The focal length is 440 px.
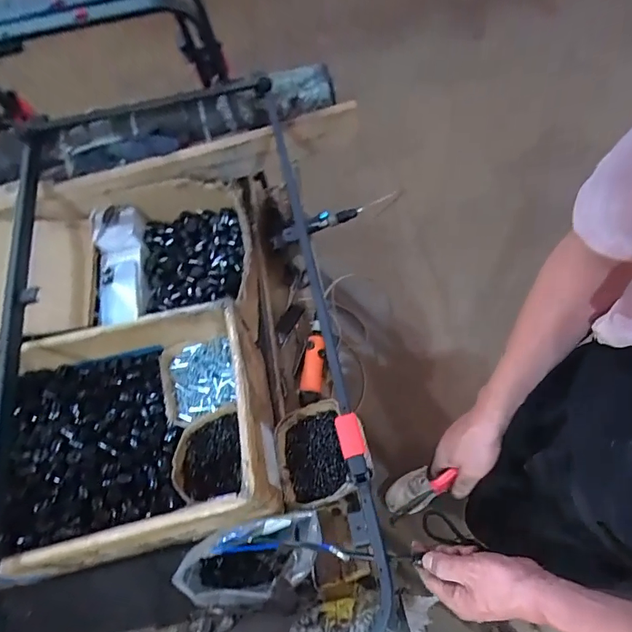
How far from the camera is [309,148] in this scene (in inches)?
44.73

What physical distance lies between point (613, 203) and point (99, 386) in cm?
84.3

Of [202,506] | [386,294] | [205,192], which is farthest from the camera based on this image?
[386,294]

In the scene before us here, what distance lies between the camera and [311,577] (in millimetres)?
682

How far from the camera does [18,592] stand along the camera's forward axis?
759 mm

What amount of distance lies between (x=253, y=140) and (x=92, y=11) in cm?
40.5

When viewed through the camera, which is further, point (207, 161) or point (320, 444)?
point (207, 161)

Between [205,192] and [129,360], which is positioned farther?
[205,192]

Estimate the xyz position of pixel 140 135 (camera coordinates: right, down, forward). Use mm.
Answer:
(-361, -375, 1063)

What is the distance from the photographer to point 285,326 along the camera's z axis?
1.006 metres

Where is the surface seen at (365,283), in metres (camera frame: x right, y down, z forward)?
(0.224, -0.125, 1.894)

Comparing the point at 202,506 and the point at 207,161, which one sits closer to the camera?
the point at 202,506

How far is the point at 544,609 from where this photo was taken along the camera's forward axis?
1.261 ft

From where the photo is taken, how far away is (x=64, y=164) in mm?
1088

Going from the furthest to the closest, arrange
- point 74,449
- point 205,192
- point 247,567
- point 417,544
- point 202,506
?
point 205,192 → point 74,449 → point 247,567 → point 202,506 → point 417,544

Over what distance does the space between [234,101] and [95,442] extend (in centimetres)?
78.0

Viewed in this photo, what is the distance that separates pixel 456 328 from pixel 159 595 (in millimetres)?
1363

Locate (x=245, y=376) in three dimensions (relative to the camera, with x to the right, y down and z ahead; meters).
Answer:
(-0.105, 0.101, 0.712)

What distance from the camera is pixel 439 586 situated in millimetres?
461

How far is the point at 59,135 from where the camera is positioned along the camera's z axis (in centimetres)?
108.8

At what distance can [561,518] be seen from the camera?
1.804 ft

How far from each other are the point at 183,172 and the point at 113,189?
5.88 inches

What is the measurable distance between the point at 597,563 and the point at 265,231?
0.930 metres
